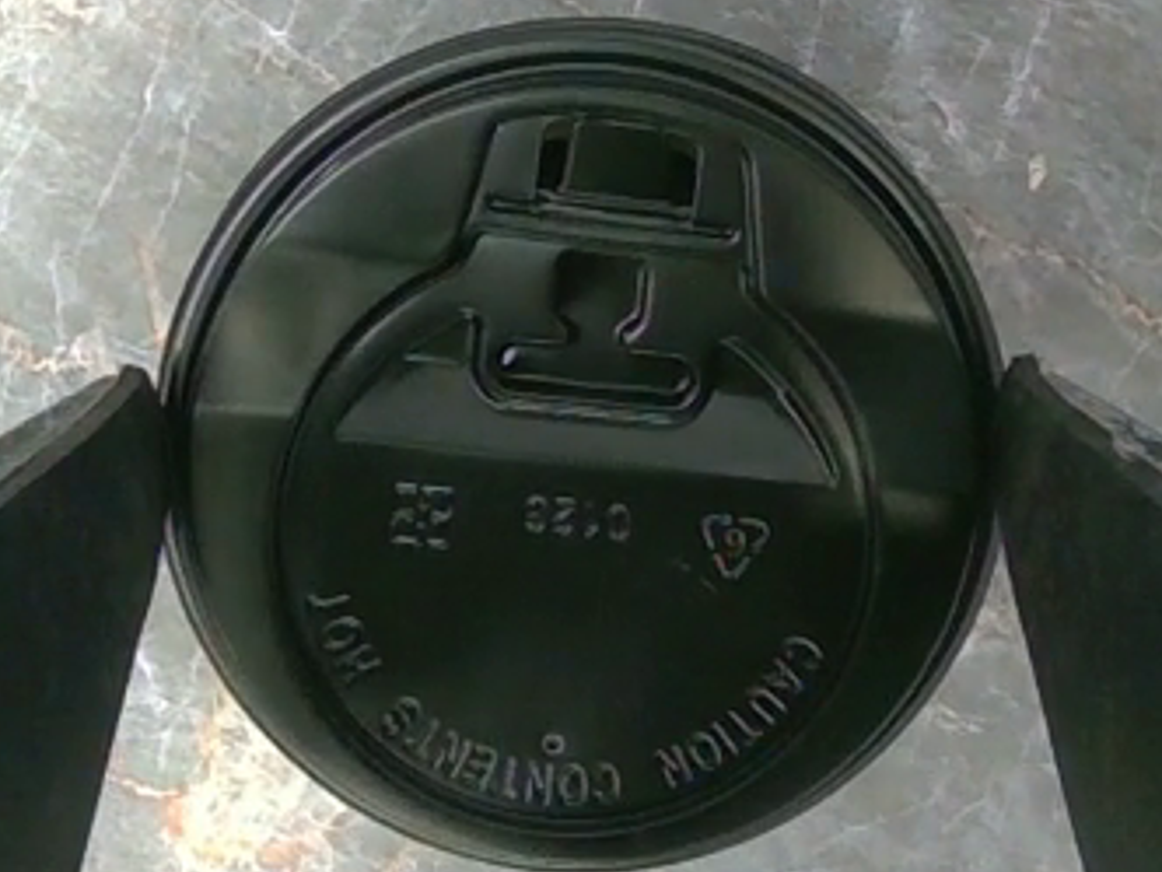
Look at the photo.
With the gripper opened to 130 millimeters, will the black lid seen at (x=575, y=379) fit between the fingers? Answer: Yes
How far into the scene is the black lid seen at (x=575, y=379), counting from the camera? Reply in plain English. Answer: Seen from the camera, the black lid seen at (x=575, y=379) lies at a depth of 143 millimeters.
